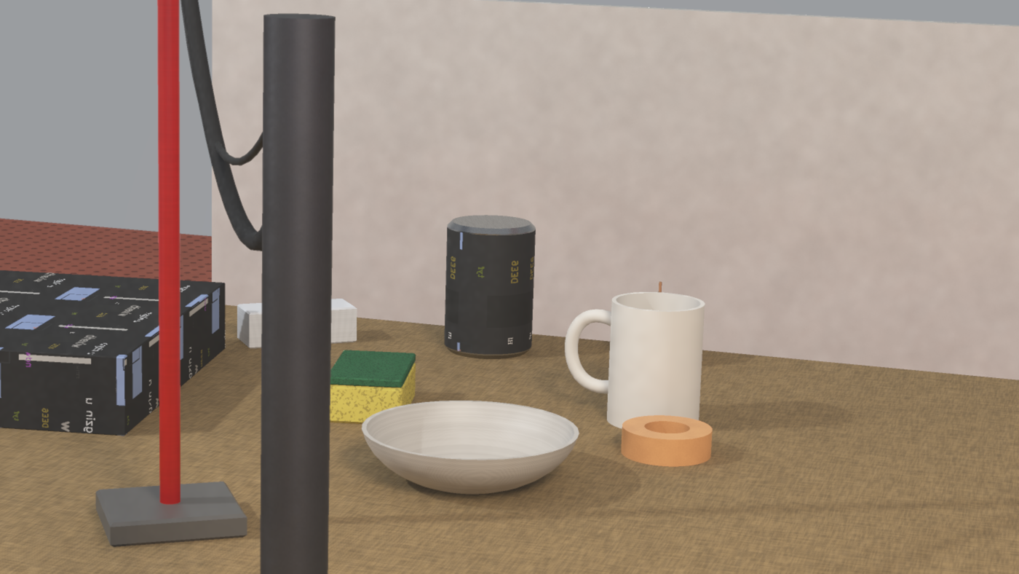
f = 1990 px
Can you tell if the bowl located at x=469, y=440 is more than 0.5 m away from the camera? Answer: yep
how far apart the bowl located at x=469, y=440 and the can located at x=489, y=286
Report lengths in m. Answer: approx. 0.29 m
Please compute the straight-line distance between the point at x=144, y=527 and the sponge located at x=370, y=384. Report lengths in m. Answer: approx. 0.30 m
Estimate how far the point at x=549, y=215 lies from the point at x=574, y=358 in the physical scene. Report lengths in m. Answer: approx. 0.61 m
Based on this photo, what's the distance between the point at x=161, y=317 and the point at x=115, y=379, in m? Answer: approx. 0.22 m
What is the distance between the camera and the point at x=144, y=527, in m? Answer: approx. 1.17 m
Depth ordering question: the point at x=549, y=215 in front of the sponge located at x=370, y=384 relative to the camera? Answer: nope
